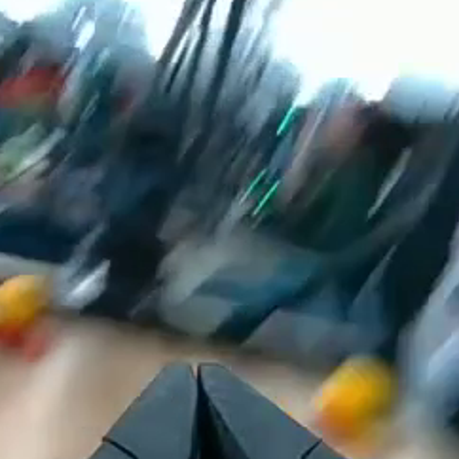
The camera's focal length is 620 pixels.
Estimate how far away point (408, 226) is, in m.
0.758
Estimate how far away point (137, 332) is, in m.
0.764
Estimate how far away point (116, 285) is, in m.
0.783
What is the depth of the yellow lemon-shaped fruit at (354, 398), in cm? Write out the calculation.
Physical span ≈ 6.9 cm
Edges: (331, 375), (378, 422)
Span in pixels = √((378 − 331)² + (422 − 375)²) = 66 px
Depth = focal length × physical span ÷ span in pixels = 620 × 6.9 ÷ 66 = 64.8 cm
